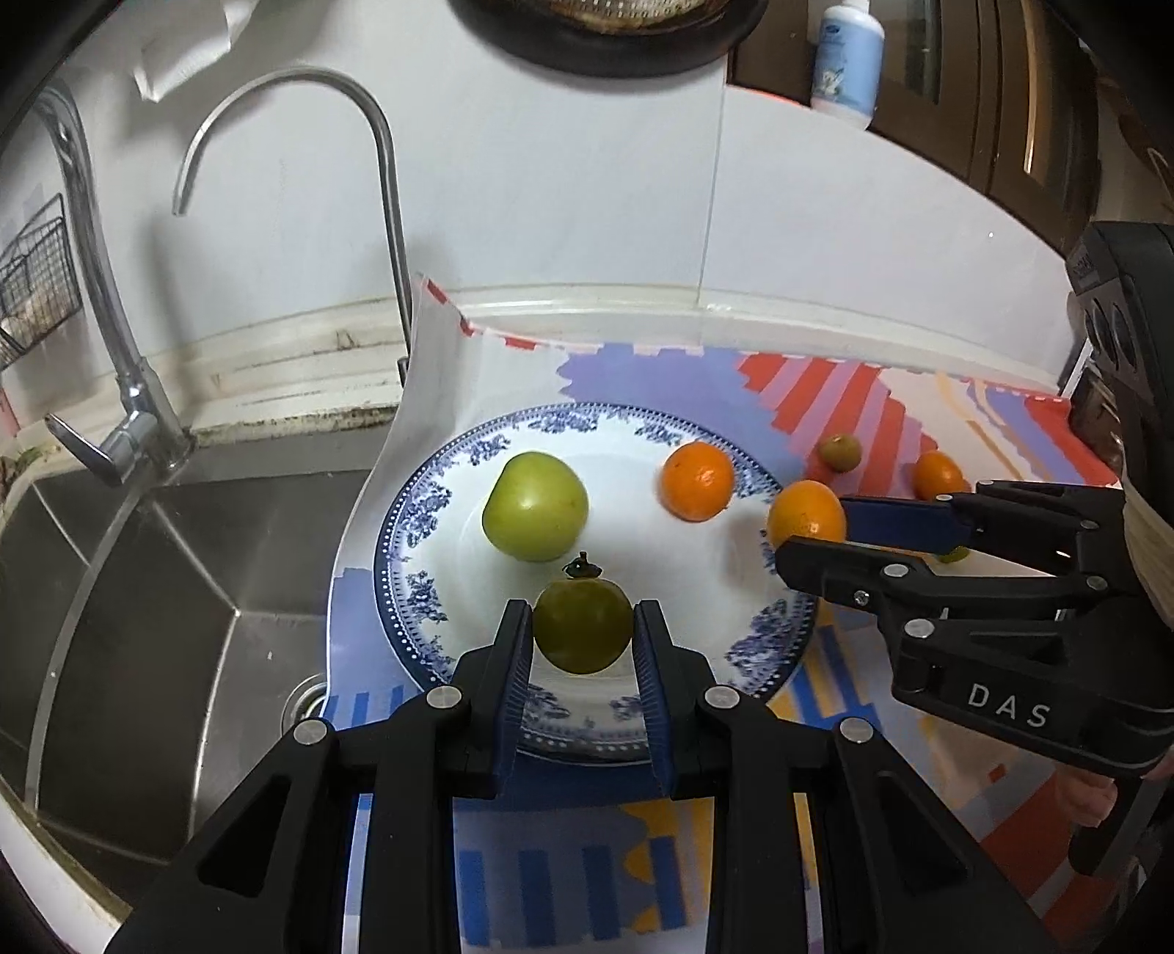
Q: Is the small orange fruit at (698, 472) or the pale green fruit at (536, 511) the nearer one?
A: pale green fruit
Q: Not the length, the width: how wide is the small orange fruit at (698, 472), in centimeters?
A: 3.8
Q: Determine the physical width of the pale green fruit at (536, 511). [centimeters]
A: 4.3
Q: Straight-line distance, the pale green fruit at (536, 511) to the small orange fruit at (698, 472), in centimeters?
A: 8.6
